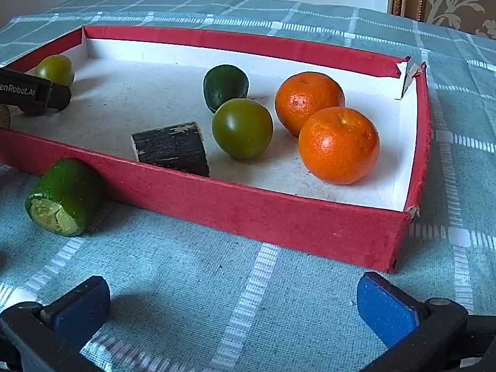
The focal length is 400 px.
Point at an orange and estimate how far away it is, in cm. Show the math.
Location: (337, 144)
Opposite edges: (303, 127), (375, 163)
Size in the image = √((375 − 303)² + (163 − 127)²) = 80 px
Real size ≈ 4.3 cm
Depth = focal length × real size / size in the image = 400 × 4.3 / 80 = 21.5 cm
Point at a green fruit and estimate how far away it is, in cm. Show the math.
Location: (242, 127)
Opposite edges: (218, 108), (267, 146)
Size in the image = √((267 − 218)² + (146 − 108)²) = 62 px
Real size ≈ 3.5 cm
Depth = focal length × real size / size in the image = 400 × 3.5 / 62 = 22.6 cm
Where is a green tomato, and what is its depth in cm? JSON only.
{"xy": [56, 66], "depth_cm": 29.4}
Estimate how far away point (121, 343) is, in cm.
13.9
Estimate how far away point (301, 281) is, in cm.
16.5
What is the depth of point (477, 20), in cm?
72.1
